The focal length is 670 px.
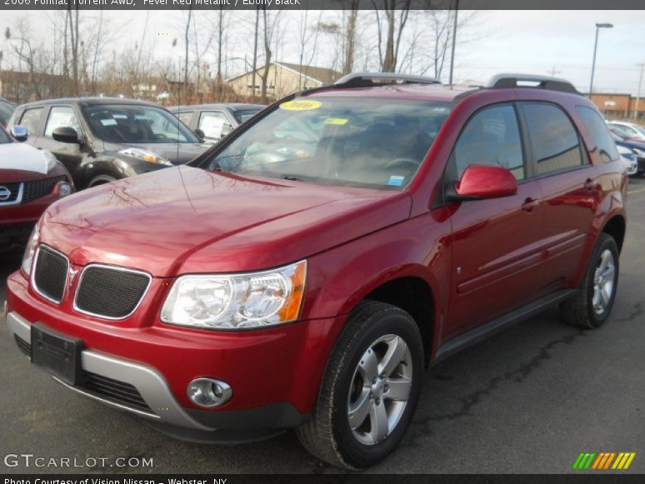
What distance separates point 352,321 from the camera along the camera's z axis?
2.86 meters

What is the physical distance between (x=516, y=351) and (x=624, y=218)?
1.66m

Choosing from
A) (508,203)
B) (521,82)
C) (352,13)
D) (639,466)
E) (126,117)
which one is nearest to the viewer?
(639,466)

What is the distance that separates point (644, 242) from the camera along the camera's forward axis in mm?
9124

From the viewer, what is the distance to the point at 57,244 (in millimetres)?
3008

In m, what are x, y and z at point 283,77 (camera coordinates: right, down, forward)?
(-1.53, -6.49, 26.36)

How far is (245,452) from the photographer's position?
124 inches

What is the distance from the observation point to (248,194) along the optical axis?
336 cm

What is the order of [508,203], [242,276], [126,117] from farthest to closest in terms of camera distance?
[126,117]
[508,203]
[242,276]

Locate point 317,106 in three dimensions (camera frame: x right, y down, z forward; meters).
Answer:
(-0.03, -0.87, 4.26)

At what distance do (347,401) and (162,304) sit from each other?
882 millimetres

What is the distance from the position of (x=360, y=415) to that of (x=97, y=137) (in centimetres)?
612

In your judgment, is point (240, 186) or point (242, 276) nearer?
point (242, 276)

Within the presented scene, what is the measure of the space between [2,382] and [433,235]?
2.57m

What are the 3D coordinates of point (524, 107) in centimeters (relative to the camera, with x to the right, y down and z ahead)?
(131, -87, 431)

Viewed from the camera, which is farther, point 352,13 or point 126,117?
point 352,13

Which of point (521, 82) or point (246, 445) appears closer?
point (246, 445)

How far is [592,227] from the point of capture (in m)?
4.85

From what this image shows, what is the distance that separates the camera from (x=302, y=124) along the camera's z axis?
4164 millimetres

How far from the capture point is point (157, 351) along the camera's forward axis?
2.55 meters

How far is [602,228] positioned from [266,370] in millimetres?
3405

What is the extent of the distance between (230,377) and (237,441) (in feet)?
1.01

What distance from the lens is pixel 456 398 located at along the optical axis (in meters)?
3.85
